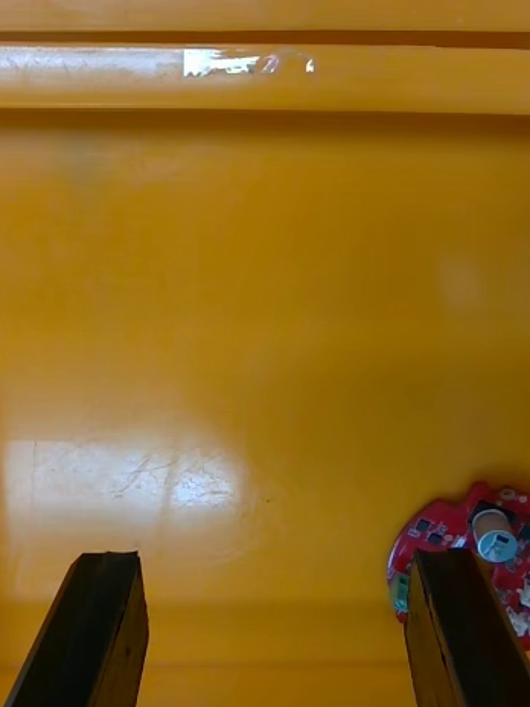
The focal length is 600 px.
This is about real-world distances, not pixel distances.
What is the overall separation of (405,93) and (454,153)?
7.6 cm

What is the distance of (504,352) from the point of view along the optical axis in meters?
0.240

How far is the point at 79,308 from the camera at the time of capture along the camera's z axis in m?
0.233

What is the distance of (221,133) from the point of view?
8.01 inches

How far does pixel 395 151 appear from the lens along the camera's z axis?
205 millimetres

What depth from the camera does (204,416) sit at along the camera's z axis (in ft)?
0.833

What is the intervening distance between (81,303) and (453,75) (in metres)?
0.158

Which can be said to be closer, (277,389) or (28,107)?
(28,107)

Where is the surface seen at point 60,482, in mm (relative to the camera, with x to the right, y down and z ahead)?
(-89, 55, 269)

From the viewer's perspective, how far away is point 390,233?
0.219m

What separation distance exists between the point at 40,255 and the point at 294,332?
0.101 m

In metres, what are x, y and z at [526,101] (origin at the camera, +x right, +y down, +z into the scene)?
(0.064, -0.061, 0.138)

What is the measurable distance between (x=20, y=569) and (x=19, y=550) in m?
0.011

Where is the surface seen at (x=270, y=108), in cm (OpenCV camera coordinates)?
(0.1, -6.0, 14.1)

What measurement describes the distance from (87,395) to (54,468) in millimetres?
40

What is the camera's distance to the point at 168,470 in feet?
0.872

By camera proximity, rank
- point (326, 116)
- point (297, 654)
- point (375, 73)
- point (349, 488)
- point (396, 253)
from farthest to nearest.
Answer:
point (297, 654) → point (349, 488) → point (396, 253) → point (326, 116) → point (375, 73)

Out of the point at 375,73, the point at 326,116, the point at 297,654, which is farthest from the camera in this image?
the point at 297,654

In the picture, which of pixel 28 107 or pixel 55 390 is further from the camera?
pixel 55 390

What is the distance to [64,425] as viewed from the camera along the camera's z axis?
0.256 meters

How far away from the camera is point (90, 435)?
0.258 metres

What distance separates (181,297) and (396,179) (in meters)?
0.092
